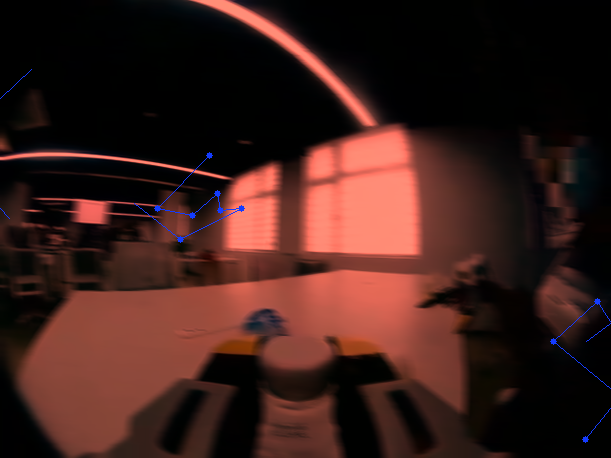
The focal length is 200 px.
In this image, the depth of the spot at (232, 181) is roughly 15.7 feet.
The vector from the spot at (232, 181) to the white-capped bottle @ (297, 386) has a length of 17.4 feet.
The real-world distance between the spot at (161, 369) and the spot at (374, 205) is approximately 8.7 feet.
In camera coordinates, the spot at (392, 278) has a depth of 4.9 feet.
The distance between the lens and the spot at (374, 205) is 8.2 feet.
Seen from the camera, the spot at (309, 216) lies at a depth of 10.7 feet.
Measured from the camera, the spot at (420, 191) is 6.8 feet away.
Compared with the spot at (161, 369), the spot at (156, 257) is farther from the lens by 3.0 feet.
